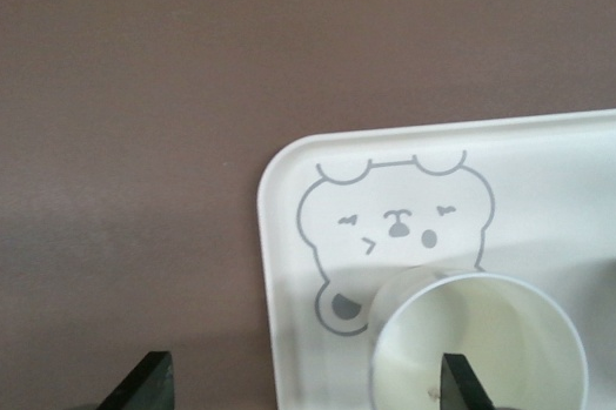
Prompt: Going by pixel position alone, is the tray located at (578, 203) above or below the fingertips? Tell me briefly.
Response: The tray located at (578, 203) appears above the fingertips in the picture.

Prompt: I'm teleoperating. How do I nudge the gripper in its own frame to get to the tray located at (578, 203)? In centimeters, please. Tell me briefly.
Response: Go 14.0 cm to the right, 5.6 cm up and 8.3 cm forward.

